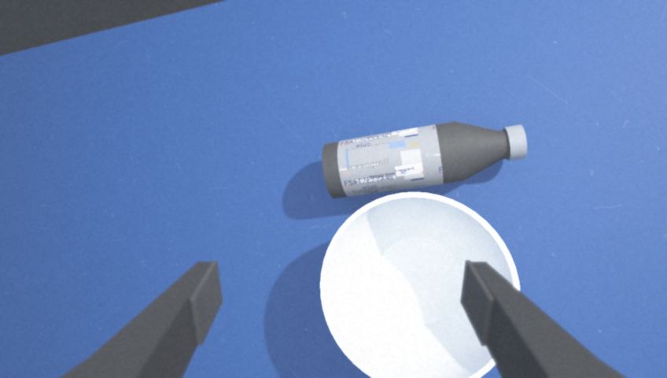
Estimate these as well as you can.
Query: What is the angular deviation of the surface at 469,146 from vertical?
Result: about 66 degrees
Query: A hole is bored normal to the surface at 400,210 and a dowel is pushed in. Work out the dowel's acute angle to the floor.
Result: about 24 degrees
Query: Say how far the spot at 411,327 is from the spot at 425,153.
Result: about 16.3 cm
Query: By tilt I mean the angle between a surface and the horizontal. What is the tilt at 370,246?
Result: about 51 degrees
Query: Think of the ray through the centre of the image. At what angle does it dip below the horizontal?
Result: about 73 degrees
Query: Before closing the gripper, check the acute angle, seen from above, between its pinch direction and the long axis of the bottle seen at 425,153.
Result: about 6 degrees
